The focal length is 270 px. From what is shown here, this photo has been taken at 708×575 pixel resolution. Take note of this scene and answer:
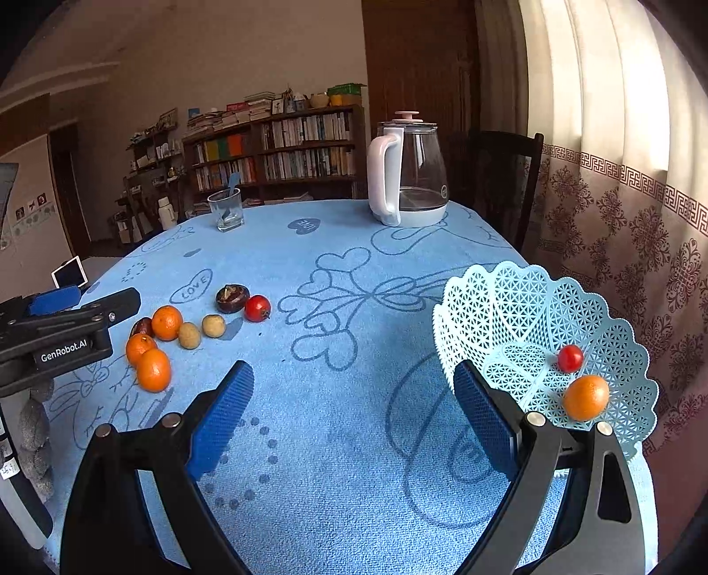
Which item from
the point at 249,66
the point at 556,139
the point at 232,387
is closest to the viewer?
the point at 232,387

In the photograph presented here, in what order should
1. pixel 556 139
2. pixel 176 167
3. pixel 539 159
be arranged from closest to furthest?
pixel 556 139
pixel 539 159
pixel 176 167

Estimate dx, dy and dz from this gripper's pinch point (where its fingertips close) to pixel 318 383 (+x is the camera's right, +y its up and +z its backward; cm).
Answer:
(-2.7, -4.0, -8.2)

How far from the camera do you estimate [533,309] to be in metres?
0.23

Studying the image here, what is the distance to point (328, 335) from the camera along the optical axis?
25.6 centimetres

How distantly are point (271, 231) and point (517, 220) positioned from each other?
114.3cm

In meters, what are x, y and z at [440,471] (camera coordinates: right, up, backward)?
(0.057, -0.117, -0.139)

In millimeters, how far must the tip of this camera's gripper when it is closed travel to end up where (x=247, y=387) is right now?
52

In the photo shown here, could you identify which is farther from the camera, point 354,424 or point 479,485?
point 354,424

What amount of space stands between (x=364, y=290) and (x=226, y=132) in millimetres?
2291

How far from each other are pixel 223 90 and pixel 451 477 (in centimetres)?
268.0

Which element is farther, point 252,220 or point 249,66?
point 249,66

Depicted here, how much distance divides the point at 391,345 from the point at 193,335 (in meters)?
0.20

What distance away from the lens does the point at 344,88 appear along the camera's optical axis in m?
1.48

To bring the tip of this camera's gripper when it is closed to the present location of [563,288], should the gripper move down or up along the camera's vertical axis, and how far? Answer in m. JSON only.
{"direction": "up", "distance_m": 0.038}

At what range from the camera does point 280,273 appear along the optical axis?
0.36 m

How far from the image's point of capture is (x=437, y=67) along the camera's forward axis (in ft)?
4.56

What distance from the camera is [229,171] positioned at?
2054 millimetres

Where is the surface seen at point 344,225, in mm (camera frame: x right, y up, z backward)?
(-13, 116, -480)

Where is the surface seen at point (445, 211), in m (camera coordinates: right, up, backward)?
(0.195, 0.161, -0.520)

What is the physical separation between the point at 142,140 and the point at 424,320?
3491 mm

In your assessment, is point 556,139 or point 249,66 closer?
point 556,139

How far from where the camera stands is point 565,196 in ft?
2.53

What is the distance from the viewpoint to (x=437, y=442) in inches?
6.24

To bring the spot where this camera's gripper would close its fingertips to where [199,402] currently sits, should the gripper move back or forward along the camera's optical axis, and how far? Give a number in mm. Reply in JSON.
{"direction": "back", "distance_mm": 51}

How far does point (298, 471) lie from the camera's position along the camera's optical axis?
0.480 ft

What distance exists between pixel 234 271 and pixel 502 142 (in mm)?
1218
